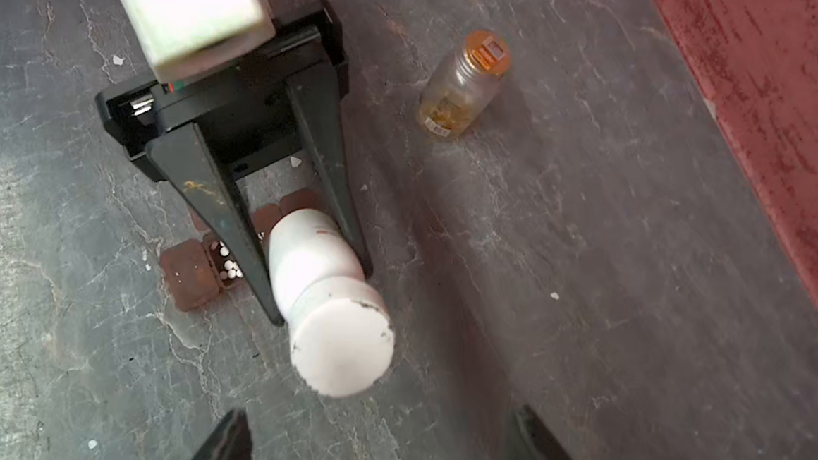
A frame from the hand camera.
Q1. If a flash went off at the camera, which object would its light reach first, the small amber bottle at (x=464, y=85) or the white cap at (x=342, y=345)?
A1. the white cap

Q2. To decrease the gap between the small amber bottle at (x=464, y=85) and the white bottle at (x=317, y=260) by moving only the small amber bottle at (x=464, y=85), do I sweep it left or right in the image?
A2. left

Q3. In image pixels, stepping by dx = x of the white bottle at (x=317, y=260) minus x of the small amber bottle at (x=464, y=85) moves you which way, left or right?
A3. left

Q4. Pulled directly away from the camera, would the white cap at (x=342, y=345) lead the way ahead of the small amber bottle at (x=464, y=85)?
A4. no

